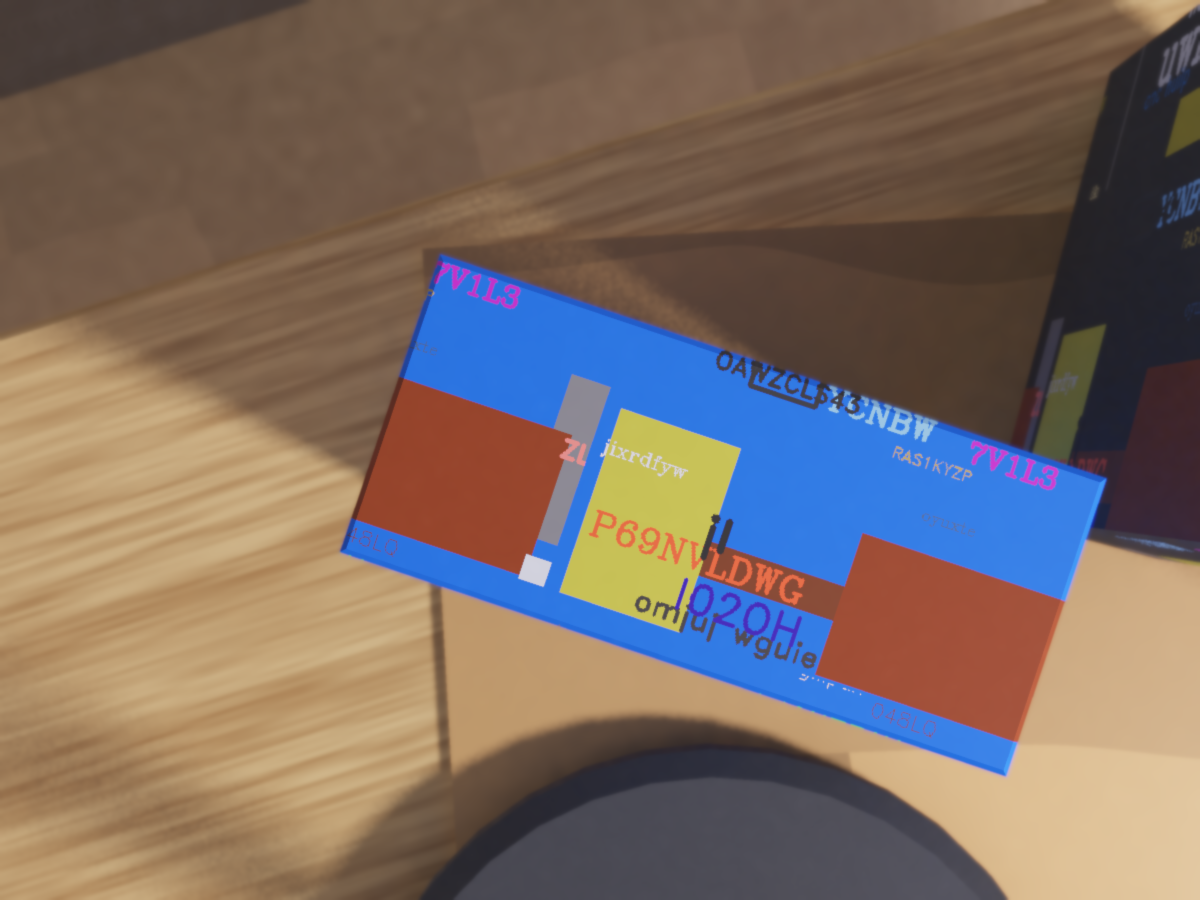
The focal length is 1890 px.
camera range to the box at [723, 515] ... 0.241m
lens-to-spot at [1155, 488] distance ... 0.290m
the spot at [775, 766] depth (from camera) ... 0.388m
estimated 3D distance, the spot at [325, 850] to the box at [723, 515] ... 0.197m
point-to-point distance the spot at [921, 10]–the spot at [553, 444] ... 1.090m
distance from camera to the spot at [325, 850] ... 0.406m
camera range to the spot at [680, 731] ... 0.403m
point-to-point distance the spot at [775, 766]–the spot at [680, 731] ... 0.025m
